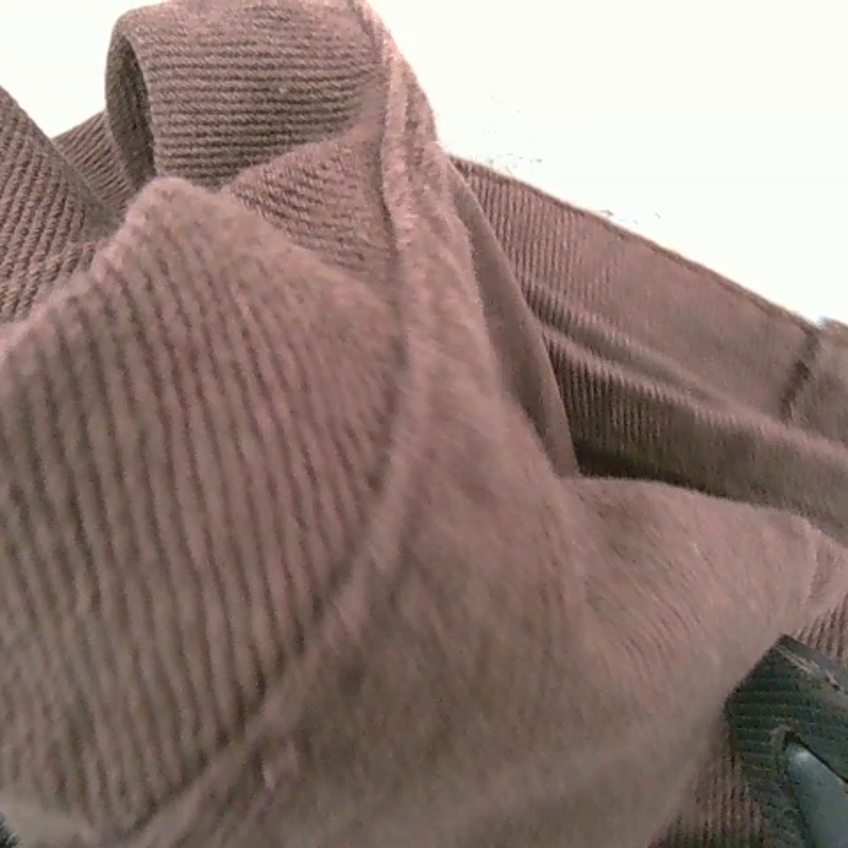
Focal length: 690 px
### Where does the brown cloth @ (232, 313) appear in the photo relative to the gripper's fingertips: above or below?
above

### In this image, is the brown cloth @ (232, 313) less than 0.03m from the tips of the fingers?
no

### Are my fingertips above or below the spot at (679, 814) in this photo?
above

